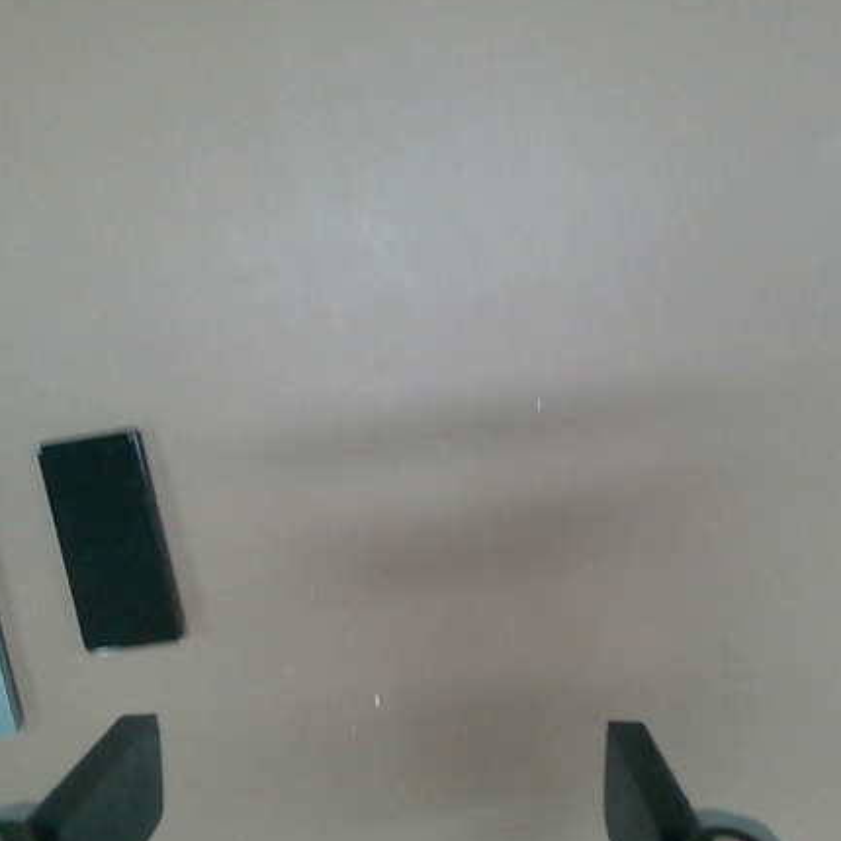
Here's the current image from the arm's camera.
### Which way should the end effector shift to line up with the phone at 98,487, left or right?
Left

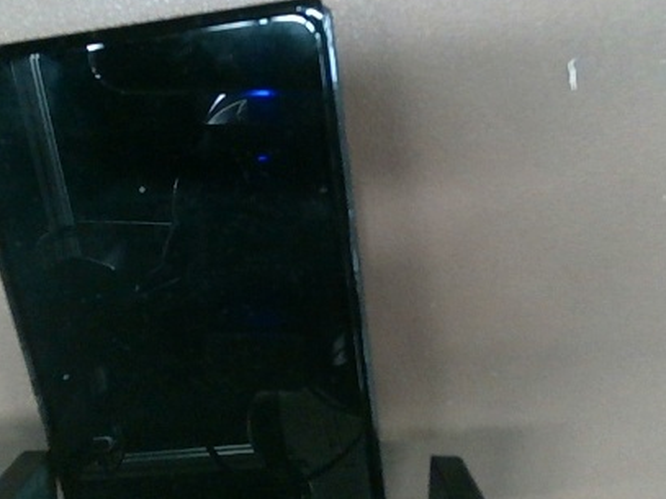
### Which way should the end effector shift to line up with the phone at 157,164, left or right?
Left

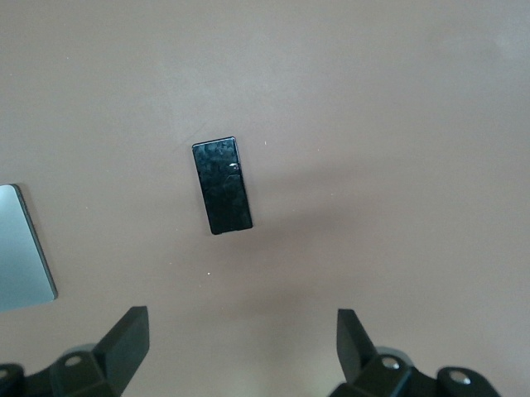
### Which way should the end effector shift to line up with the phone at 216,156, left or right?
Left

